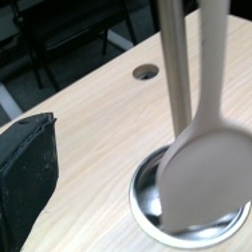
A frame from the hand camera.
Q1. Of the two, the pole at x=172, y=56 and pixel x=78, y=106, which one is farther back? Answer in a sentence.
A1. In this photo, of the pole at x=172, y=56 and pixel x=78, y=106, the more distant one is pixel x=78, y=106.

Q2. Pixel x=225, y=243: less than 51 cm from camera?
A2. yes

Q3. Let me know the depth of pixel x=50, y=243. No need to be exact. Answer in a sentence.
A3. From the lens, pixel x=50, y=243 is about 35 cm away.

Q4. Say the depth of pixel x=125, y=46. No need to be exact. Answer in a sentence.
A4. Seen from the camera, pixel x=125, y=46 lies at a depth of 187 cm.

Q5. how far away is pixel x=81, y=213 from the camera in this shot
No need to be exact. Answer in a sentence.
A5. The camera sees pixel x=81, y=213 at a depth of 37 cm.

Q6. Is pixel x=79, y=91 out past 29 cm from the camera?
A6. yes

